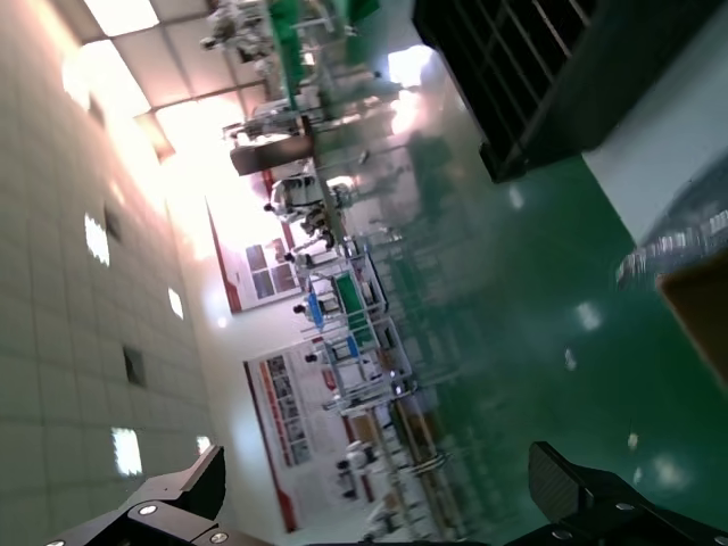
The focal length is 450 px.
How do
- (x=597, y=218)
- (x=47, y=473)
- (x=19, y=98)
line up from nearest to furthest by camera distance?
1. (x=597, y=218)
2. (x=47, y=473)
3. (x=19, y=98)

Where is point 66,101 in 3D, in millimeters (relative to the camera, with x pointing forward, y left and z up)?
(4959, 3309, 1899)

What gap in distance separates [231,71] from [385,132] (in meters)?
3.797

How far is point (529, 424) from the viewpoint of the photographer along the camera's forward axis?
288.4cm

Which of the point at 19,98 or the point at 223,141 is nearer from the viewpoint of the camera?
the point at 19,98

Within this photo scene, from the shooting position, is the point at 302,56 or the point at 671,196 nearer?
the point at 671,196

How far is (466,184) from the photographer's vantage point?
270.8 cm

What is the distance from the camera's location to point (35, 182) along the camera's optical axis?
4.026 meters

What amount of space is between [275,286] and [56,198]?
3266 mm

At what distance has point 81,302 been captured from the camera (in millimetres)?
4219

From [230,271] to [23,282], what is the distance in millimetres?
3528

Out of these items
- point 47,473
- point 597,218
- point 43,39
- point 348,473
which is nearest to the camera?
point 597,218

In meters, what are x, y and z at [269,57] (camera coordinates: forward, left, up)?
(5.553, 1.151, 2.670)

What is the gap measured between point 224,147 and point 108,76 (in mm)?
1835

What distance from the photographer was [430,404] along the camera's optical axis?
5757mm

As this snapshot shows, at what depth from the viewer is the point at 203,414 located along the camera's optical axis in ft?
20.854

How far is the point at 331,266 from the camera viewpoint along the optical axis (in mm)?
6430

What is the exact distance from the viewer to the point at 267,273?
22.867 feet

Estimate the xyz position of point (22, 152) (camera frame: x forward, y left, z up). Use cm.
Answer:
(395.7, 303.9, 105.7)

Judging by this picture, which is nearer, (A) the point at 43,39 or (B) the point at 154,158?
(A) the point at 43,39

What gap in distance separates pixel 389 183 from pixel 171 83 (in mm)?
4166

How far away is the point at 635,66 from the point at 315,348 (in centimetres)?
659.7

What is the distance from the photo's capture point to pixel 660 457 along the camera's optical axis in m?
1.644
